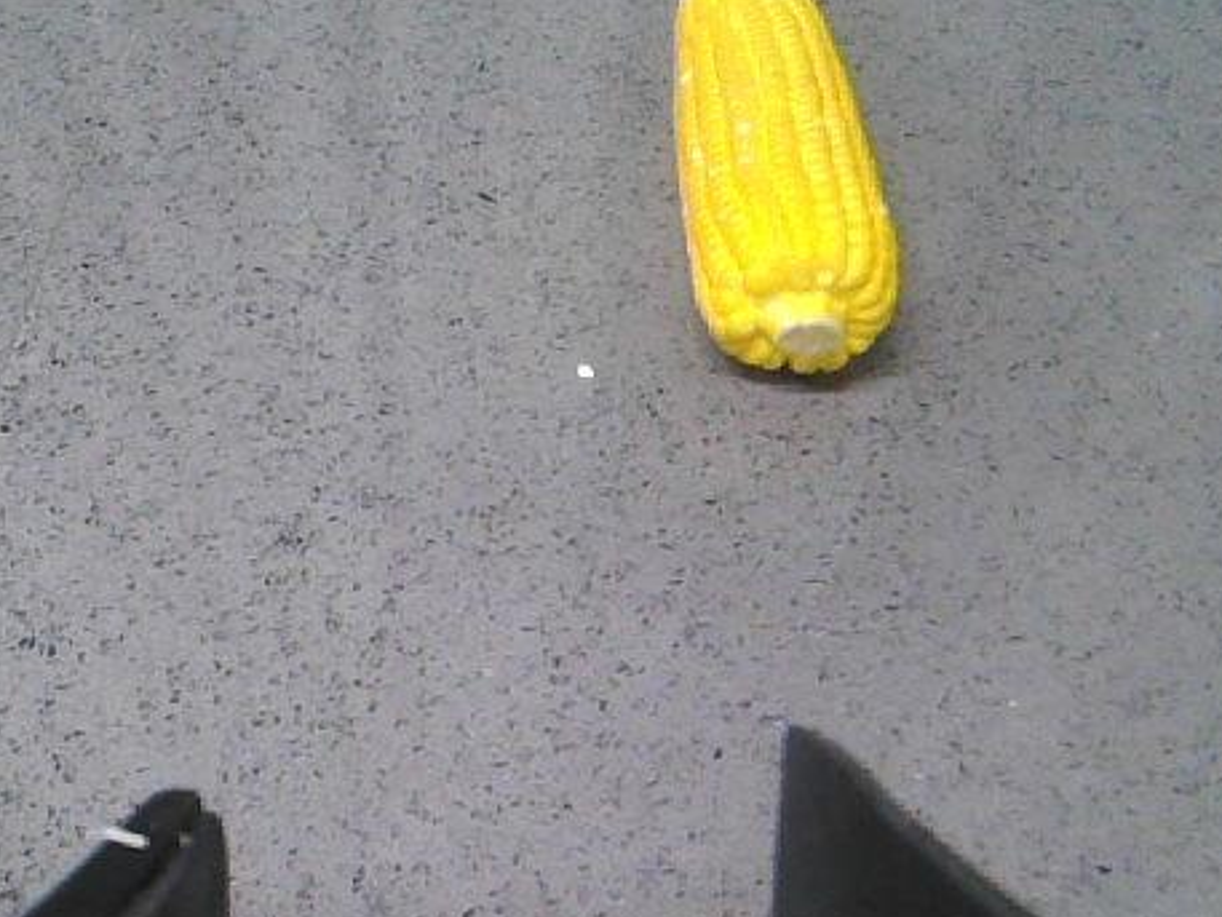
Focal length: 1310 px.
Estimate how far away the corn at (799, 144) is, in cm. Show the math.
Real size ≈ 5.1 cm
Endpoints: (678, 162), (871, 135)
Apparent size = √((871 − 678)² + (162 − 135)²) = 195 px
Depth = focal length × real size / apparent size = 1310 × 5.1 / 195 = 34.3 cm
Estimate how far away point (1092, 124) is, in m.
0.418
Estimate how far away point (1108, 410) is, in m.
0.348
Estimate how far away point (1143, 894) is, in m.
0.272
